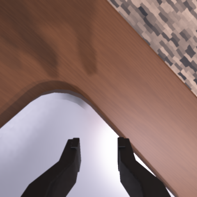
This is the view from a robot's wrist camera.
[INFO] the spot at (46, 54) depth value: 23.1 centimeters
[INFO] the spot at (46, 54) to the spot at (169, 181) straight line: 24.6 centimeters
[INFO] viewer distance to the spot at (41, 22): 22.1 centimeters
